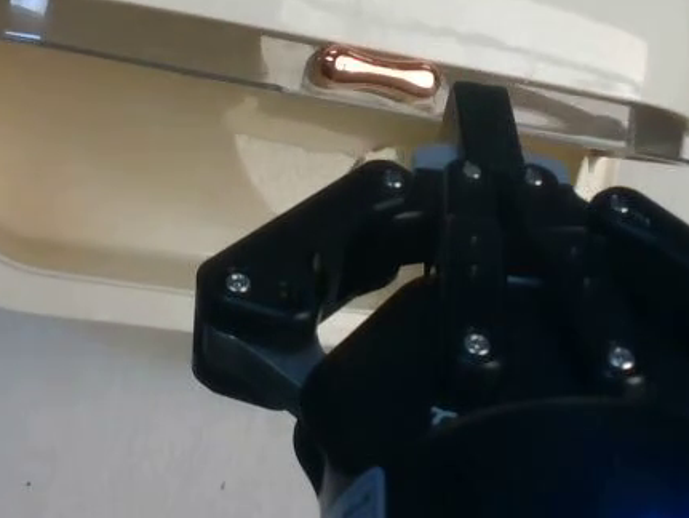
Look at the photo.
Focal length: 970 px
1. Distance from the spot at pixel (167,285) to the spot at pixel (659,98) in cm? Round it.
around 23 cm
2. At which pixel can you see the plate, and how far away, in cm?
can't see any plate
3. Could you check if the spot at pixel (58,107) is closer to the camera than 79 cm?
yes
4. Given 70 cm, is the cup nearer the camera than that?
not found
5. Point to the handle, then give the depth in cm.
(376,71), 34 cm
